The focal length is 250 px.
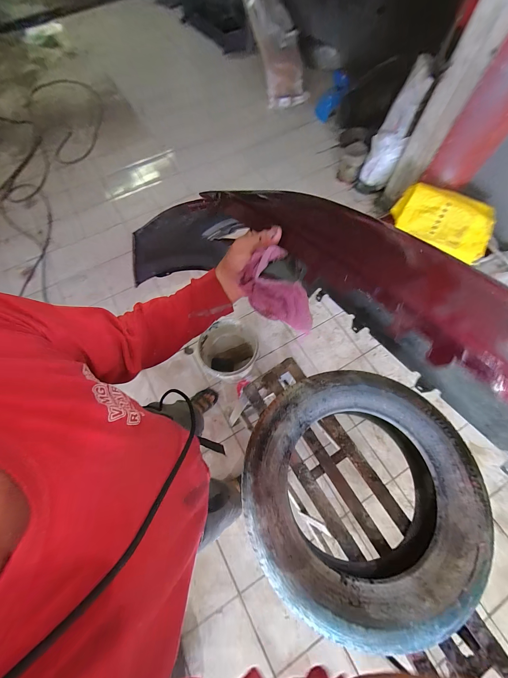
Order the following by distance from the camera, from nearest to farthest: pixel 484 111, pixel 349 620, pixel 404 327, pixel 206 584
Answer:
pixel 349 620 < pixel 404 327 < pixel 206 584 < pixel 484 111

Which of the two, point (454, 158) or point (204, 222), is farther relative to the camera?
point (454, 158)

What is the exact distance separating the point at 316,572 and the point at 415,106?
7.419 ft

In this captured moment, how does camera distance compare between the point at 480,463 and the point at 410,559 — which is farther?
the point at 480,463

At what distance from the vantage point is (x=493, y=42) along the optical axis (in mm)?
1159

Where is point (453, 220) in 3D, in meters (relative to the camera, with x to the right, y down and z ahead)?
(1.109, -0.657, 1.410)

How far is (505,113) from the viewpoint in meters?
1.20

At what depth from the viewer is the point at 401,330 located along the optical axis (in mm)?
721

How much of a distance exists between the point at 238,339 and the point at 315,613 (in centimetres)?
109.3

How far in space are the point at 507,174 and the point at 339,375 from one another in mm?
1651

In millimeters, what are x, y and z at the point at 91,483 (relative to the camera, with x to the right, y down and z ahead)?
(-140, 124, 217)

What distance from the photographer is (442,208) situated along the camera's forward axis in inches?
55.52

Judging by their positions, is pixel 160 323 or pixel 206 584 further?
pixel 206 584

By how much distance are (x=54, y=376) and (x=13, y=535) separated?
12.2 centimetres

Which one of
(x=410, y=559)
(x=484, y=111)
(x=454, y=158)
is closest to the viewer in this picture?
(x=410, y=559)

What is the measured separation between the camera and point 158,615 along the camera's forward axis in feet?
0.72

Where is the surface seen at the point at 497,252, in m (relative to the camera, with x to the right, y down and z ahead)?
(1.476, -0.527, 1.539)

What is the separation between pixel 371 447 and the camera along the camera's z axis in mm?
1321

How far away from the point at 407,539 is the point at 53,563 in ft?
2.52

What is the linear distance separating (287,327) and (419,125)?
1.41 metres

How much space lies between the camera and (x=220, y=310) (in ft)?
1.36

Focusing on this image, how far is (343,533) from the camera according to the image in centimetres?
66.7

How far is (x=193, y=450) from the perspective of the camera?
42.8cm
